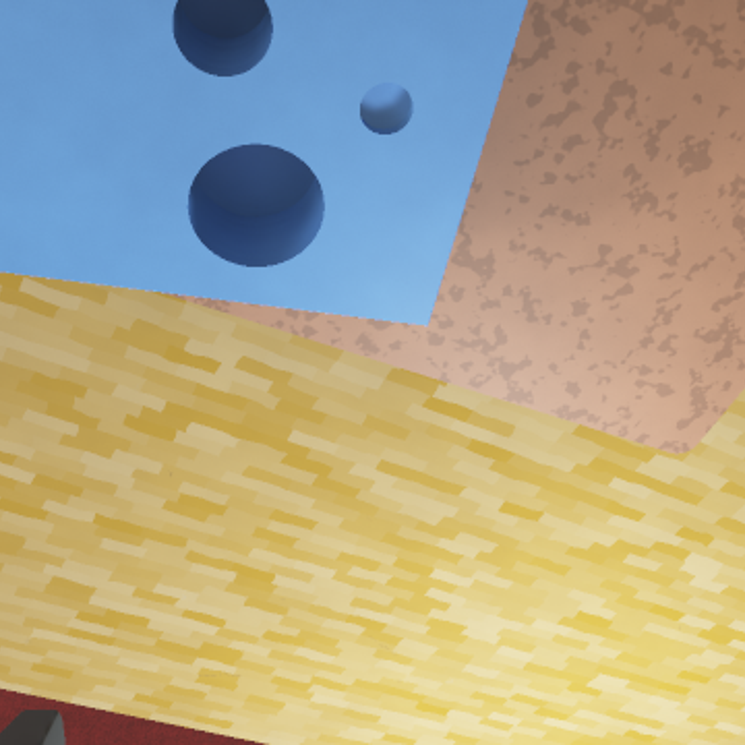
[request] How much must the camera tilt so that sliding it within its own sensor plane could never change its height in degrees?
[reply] Approximately 38 deg
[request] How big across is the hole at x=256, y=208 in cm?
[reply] Approximately 5 cm
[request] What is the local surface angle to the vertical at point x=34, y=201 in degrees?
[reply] Approximately 90 deg
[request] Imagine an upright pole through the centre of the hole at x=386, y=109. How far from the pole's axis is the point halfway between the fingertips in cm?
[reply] Approximately 4 cm
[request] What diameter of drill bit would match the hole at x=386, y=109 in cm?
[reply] Approximately 2 cm
